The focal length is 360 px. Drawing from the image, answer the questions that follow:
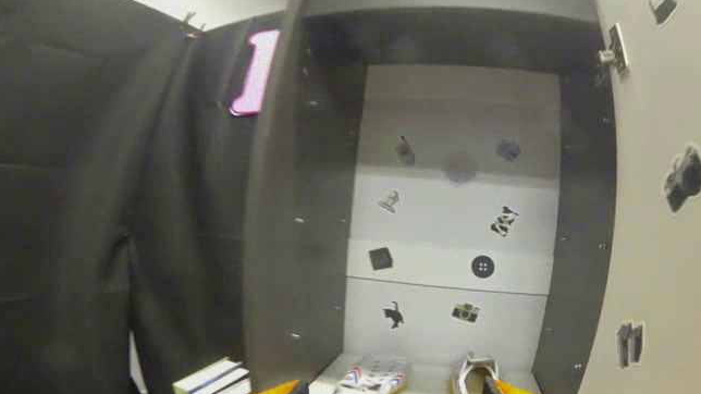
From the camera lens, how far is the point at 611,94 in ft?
0.967

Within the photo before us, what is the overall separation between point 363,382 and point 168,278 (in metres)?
0.648

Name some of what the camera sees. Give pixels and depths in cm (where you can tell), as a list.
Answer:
- grey shoe cabinet (278, 199): 37.3 cm
- black cloth wall (60, 221)

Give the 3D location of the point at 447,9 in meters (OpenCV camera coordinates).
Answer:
(0.098, -0.253, 0.348)

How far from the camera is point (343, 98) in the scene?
547 mm

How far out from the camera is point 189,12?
100.5 centimetres

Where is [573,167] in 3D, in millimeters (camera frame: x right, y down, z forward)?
(316, -61, 444)

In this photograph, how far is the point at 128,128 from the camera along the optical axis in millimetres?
841

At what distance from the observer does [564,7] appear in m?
0.301

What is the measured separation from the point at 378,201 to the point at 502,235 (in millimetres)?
220

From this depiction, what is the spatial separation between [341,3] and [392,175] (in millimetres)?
342

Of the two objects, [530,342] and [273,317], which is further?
[530,342]

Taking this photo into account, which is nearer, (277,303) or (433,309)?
(277,303)

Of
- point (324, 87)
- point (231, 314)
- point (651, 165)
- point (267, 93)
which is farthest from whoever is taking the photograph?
point (231, 314)

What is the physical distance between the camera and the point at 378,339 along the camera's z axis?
0.572 meters

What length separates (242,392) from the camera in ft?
1.558

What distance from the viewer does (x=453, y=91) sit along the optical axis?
2.004 feet

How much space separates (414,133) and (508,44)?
25.1cm
